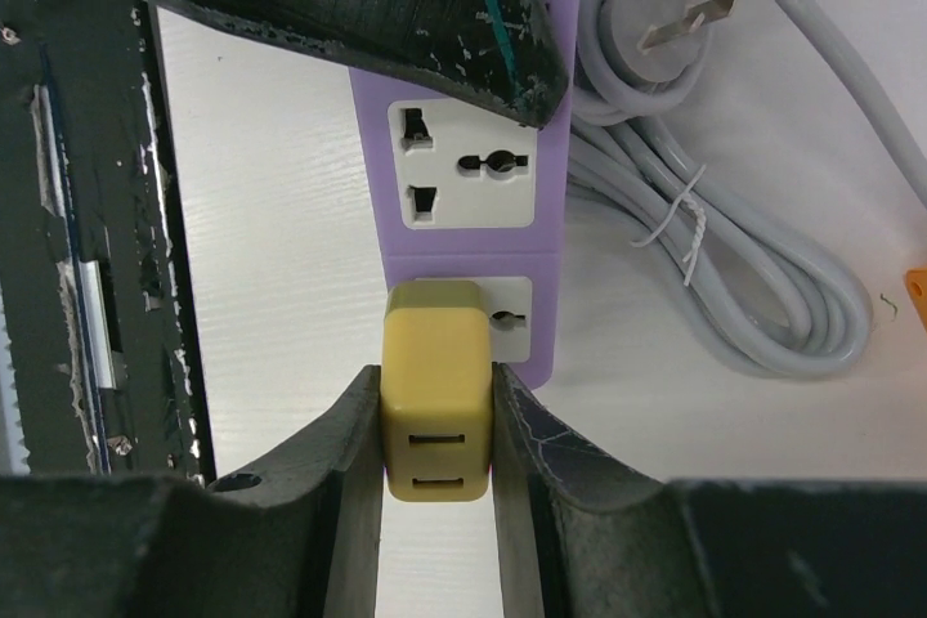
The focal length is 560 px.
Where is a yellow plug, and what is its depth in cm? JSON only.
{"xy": [437, 346], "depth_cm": 13.1}
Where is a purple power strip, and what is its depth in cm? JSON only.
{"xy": [482, 251], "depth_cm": 14.3}
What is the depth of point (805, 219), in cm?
21.5
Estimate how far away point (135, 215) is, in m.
0.291
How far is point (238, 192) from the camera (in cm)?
27.7
